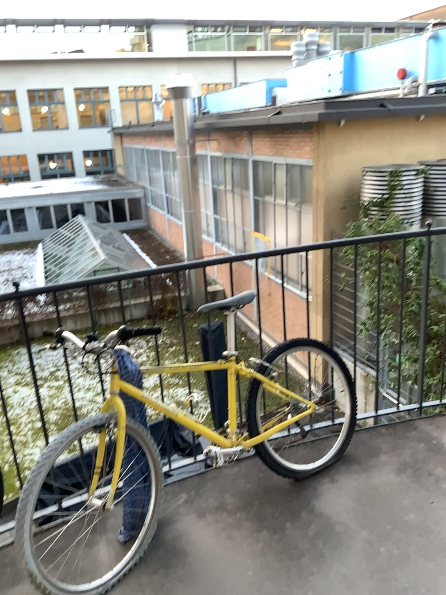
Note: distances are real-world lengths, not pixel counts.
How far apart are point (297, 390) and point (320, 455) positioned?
0.36 m

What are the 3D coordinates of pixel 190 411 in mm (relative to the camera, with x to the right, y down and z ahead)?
(-133, 508, 2088)

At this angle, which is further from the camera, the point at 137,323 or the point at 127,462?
the point at 137,323

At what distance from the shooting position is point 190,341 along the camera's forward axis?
2104 millimetres

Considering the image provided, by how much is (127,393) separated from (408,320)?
1.49 meters

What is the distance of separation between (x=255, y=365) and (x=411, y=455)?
0.89 m

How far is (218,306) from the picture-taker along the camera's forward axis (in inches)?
85.3

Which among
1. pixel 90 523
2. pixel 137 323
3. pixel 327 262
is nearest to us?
pixel 90 523

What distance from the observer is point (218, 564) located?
6.07 feet

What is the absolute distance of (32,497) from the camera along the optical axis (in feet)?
5.22

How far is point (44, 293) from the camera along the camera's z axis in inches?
74.6

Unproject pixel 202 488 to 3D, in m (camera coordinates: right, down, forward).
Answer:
(-0.09, 0.90, 2.25)

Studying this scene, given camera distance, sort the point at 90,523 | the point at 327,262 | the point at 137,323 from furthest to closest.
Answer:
the point at 327,262 → the point at 137,323 → the point at 90,523

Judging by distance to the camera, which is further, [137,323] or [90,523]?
[137,323]

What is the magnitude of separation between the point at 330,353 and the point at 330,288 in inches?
12.8

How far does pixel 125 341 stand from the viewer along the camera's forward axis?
193cm

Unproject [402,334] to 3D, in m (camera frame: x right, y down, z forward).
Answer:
(0.93, 0.23, 2.57)

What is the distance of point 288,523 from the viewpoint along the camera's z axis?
203cm

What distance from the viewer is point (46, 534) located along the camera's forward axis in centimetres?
174

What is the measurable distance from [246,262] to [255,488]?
3.34 feet

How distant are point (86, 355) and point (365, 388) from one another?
1.53 m

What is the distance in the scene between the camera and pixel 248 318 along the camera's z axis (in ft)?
7.56
